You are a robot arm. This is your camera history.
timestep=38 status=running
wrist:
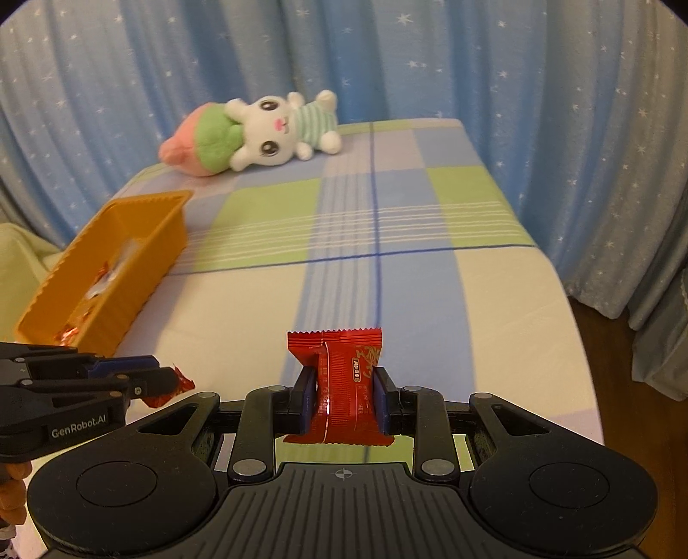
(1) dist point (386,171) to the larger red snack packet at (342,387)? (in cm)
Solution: 36.2 centimeters
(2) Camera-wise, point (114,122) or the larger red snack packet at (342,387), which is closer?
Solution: The larger red snack packet at (342,387)
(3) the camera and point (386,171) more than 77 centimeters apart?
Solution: No
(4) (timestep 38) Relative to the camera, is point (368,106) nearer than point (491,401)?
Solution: No
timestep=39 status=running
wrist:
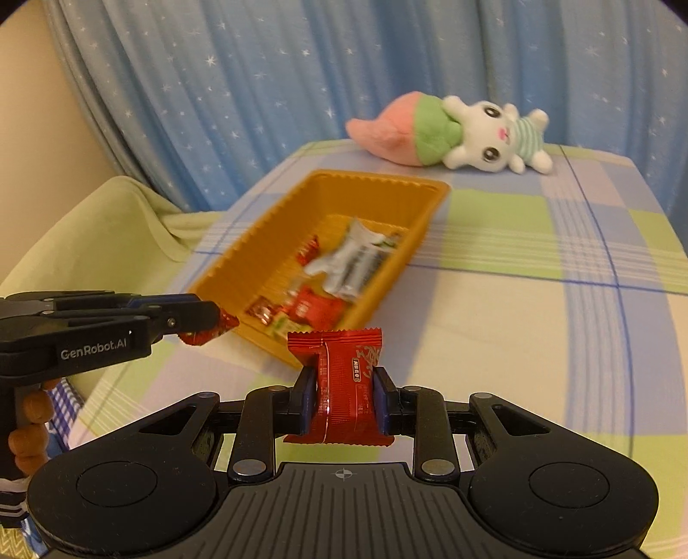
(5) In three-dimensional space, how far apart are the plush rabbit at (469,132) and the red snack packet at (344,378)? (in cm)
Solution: 46.8 centimeters
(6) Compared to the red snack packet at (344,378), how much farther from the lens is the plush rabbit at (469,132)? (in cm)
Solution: 30.3 centimeters
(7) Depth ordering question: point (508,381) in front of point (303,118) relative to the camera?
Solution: Yes
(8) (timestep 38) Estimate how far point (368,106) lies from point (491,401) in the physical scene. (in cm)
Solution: 71.7 centimeters
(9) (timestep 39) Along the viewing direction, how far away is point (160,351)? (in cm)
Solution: 38.3 centimeters
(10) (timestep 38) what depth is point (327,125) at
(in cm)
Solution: 47.1 centimeters
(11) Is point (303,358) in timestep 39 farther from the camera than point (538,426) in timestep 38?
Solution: Yes
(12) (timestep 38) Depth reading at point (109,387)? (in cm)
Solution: 13.9 centimeters
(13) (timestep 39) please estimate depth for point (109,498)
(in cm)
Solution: 3.8 centimeters
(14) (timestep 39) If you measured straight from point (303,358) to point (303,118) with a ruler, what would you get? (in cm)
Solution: 81.9 centimeters
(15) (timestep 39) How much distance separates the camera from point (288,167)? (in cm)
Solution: 67.5 centimeters
